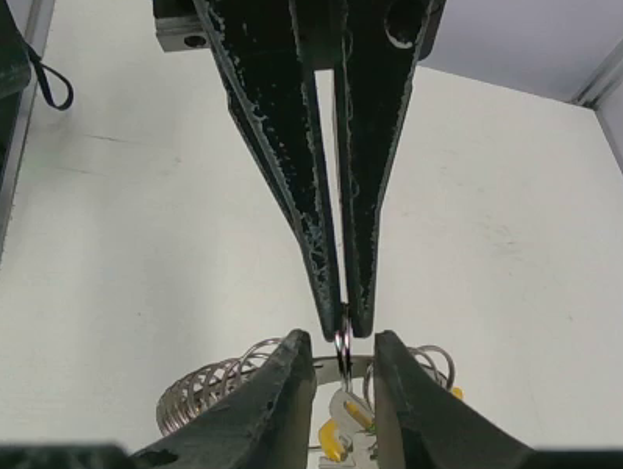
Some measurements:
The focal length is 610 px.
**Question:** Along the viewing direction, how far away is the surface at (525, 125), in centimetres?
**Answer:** Maybe 77.9 cm.

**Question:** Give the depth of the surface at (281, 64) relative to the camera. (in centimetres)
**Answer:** About 12.2 cm from the camera.

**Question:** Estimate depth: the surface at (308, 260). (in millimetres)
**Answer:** I'd say 146 mm.

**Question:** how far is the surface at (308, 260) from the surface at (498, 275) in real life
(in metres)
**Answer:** It's about 0.503 m.

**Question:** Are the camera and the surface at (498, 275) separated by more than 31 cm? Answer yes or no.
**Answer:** Yes.

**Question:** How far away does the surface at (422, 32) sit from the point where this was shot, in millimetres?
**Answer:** Approximately 121 mm.

